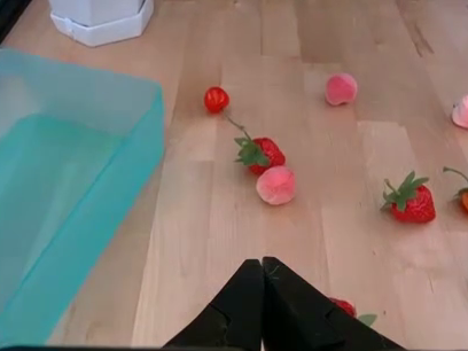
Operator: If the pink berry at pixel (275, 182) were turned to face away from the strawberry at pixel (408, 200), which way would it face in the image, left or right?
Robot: left
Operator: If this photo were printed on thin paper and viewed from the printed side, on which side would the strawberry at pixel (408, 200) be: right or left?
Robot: right
